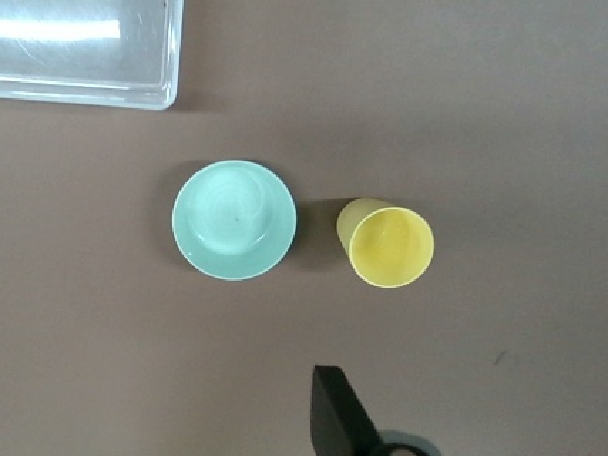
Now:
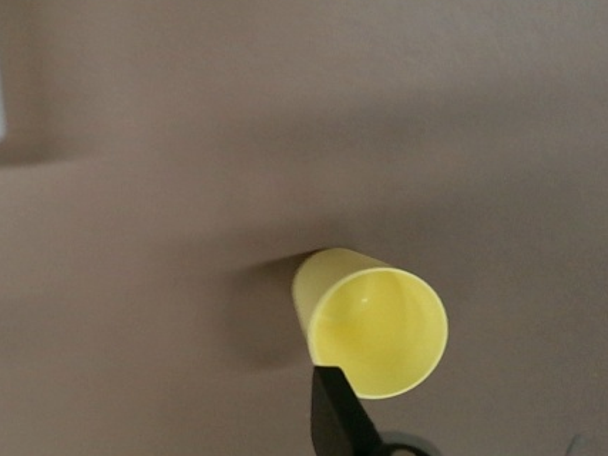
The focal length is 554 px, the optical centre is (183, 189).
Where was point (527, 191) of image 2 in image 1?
[502, 182]
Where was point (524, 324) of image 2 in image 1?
[484, 270]
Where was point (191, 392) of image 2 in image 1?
[258, 277]
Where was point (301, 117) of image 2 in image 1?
[363, 109]
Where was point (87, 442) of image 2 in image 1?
[184, 299]
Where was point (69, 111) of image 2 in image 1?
[215, 81]
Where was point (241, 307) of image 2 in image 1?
[301, 226]
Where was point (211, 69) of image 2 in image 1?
[311, 68]
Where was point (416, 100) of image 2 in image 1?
[440, 110]
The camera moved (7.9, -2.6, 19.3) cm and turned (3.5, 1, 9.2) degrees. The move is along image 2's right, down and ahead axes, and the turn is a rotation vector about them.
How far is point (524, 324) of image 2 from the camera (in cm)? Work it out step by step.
Match in image 1: (484, 270)
Lens distortion: small
Corrected for the turn = (484, 270) rotated by (-3.5, -1, -9.2) degrees = (486, 255)
Parallax in y = 255 - 324 = -69 px
Pixels from centre = 255 - 189 = 66 px
Depth = (focal length × move down - pixels from centre × move ahead) / parallax = (554 × (-2.6) - 66 × 19.3) / (-69) = (-1440.4 - 1273.8) / (-69) = -2714.2 / (-69) = 39.3 cm
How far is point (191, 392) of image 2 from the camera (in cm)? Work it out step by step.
Match in image 1: (258, 277)
Lens distortion: small
Corrected for the turn = (258, 277) rotated by (-3.5, -1, -9.2) degrees = (265, 299)
Parallax in y = 299 - 392 = -93 px
Pixels from centre = 299 - 189 = 110 px
Depth = (focal length × move down - pixels from centre × move ahead) / parallax = (554 × (-2.6) - 110 × 19.3) / (-93) = (-1440.4 - 2123) / (-93) = -3563.4 / (-93) = 38.3 cm
